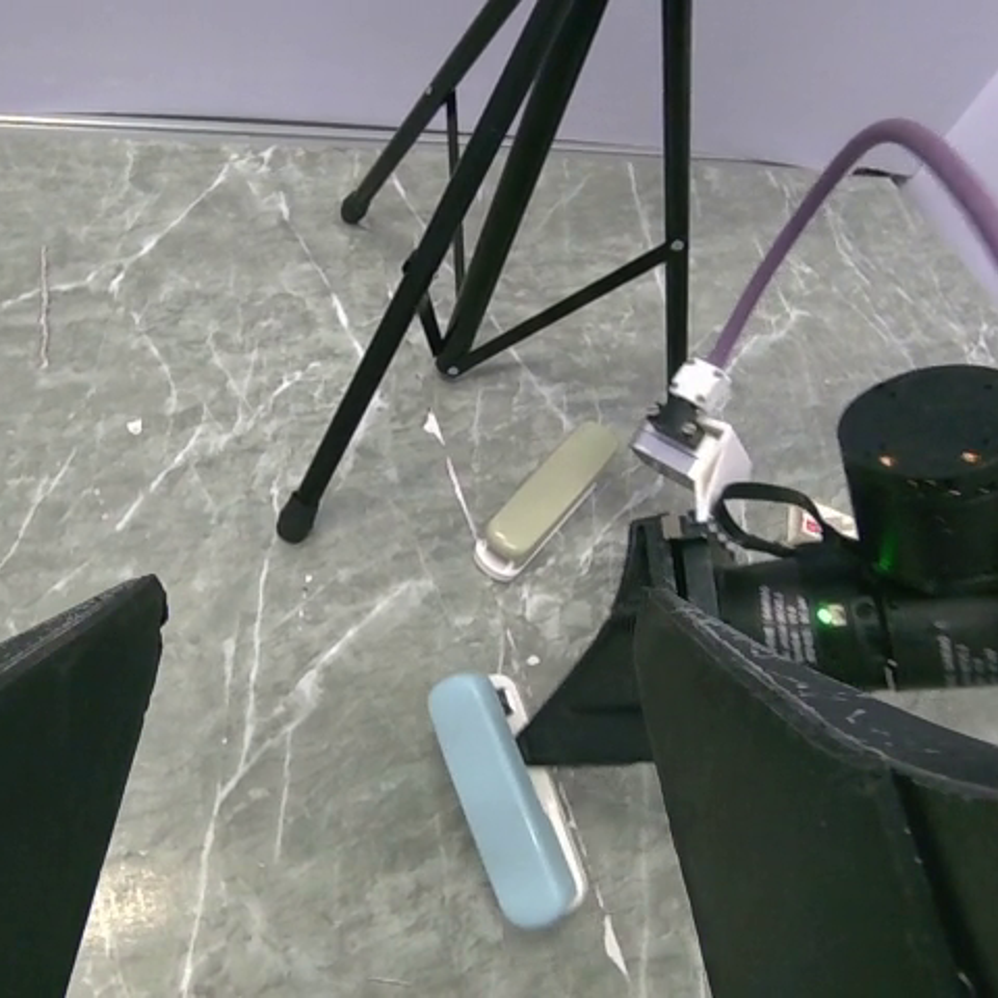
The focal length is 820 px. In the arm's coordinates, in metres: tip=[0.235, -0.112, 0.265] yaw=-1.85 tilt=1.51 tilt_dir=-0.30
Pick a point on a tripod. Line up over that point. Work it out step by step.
Tripod: at (545, 63)
Going straight down, the gripper lands at: (270, 880)
Gap right in the image ≈ 0.058 m
Gap up in the image ≈ 0.270 m
Image right, in the arm's axes = (cos(yaw), sin(yaw)) = (cos(-1.85), sin(-1.85)) = (-0.276, -0.961)
Image up, in the arm's axes = (-sin(yaw), cos(yaw)) = (0.961, -0.276)
Move = gap right * image right + gap up * image up = 0.058 * (-0.276, -0.961) + 0.270 * (0.961, -0.276) = (0.243, -0.130) m
Goal = tip + move = (0.235, -0.112) + (0.243, -0.130) = (0.478, -0.242) m
Length of the move = sqrt(0.243^2 + (-0.130)^2) = 0.276 m
Lined up before moving (within 0.02 m)? 0.276 >= 0.02, so no
